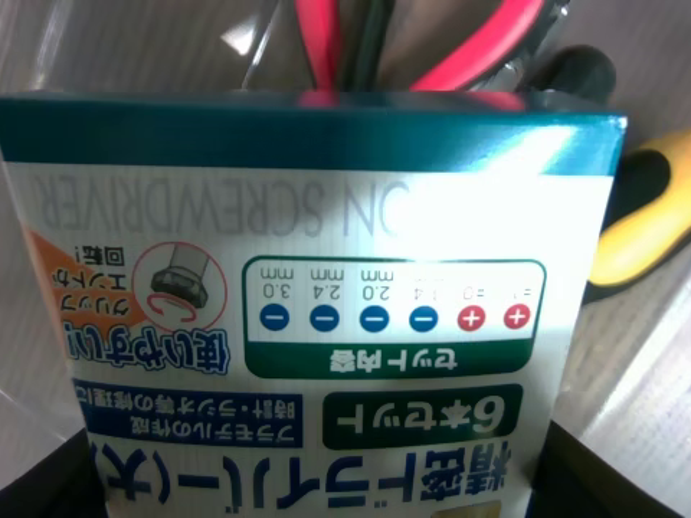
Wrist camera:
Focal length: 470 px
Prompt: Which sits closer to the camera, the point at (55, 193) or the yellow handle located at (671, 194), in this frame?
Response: That would be the point at (55, 193).

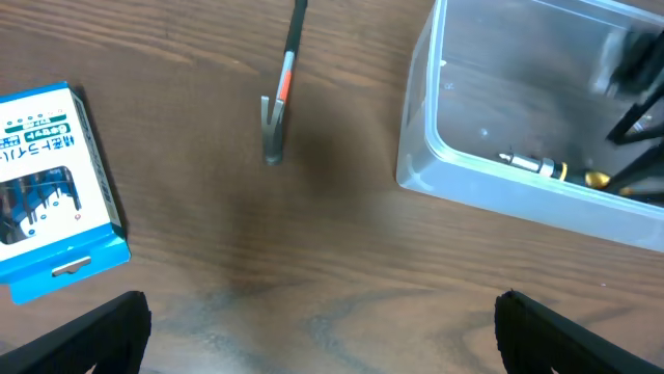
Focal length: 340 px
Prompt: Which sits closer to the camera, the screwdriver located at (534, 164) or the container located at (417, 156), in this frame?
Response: That would be the container.

